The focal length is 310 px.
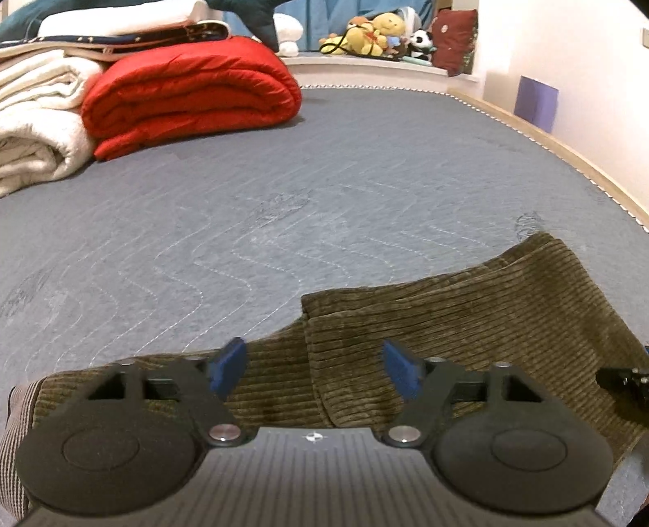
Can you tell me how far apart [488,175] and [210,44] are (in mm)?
738

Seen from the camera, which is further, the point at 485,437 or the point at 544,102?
the point at 544,102

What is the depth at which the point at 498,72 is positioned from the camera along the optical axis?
45.66 inches

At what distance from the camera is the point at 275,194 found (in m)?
0.469

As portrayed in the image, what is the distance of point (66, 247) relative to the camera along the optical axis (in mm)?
366

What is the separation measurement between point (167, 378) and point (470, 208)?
49.1cm

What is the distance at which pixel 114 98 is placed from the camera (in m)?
0.535

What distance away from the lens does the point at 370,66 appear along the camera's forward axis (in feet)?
3.725

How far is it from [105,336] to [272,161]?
0.435m

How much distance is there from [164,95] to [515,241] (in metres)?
0.794

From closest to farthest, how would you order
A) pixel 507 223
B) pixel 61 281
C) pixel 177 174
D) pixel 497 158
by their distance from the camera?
pixel 61 281
pixel 507 223
pixel 177 174
pixel 497 158

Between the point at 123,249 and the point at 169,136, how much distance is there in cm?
46.2

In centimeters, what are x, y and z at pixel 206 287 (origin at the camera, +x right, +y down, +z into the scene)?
(-12.9, 2.6, 31.7)

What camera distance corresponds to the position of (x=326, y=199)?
459 millimetres

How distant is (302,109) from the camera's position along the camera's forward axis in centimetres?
88.1

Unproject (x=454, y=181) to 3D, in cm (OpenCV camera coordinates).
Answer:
(24.6, -15.7, 52.6)

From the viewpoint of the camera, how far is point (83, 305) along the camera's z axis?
0.284 metres

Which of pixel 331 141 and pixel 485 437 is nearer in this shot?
pixel 485 437

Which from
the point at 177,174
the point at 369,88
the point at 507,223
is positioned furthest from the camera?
the point at 369,88

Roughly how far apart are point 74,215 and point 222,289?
416 millimetres

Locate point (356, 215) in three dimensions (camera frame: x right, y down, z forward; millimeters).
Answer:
(46, -68, 426)

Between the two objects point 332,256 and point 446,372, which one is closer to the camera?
point 446,372

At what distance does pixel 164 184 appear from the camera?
51.0cm
